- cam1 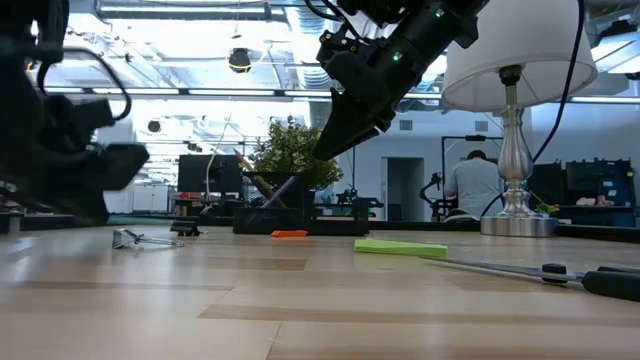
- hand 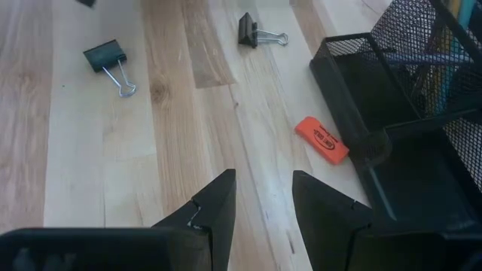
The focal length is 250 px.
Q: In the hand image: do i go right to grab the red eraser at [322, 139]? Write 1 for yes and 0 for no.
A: 1
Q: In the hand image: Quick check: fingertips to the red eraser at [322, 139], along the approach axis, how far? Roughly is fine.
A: 12 cm
